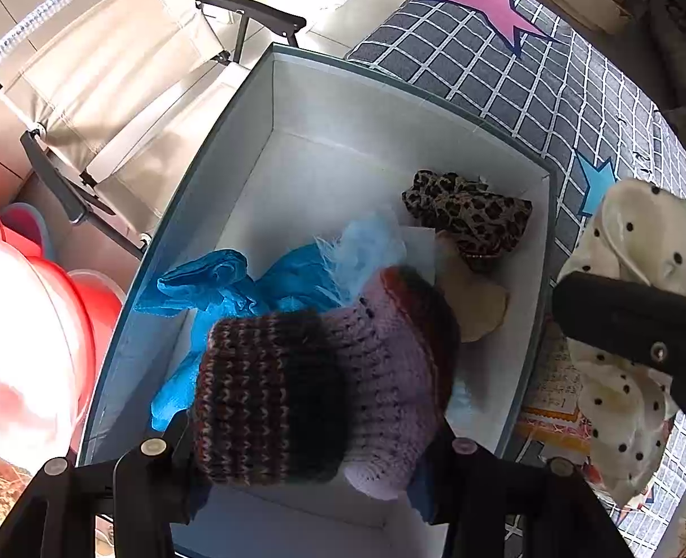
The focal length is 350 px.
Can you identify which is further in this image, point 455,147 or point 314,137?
point 314,137

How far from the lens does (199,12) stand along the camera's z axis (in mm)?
503

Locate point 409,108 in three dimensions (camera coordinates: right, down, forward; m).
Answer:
(0.044, -0.109, 0.201)

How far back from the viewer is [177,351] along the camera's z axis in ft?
0.732

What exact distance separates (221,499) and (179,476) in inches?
6.57

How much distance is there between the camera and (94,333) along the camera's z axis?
0.477m

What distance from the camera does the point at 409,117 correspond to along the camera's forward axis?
210 mm

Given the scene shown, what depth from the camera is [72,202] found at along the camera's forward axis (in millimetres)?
348

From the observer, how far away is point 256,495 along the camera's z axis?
212 millimetres

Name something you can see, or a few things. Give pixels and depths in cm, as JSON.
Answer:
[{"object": "white-lined box", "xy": [294, 94], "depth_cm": 21.8}, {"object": "blue cloth", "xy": [226, 292], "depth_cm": 15.7}, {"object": "knitted hat", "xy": [317, 388], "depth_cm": 7.5}]

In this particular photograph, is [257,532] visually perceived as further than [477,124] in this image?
No

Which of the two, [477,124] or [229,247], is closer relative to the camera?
[477,124]

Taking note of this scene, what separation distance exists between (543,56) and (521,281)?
40.4 centimetres

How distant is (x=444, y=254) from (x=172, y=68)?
0.661 metres

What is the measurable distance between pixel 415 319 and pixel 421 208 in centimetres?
18.3

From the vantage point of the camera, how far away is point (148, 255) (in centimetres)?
14.2

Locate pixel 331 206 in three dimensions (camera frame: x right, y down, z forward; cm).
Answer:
(-0.8, -5.5, 26.1)

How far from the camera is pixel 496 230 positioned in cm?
19.9
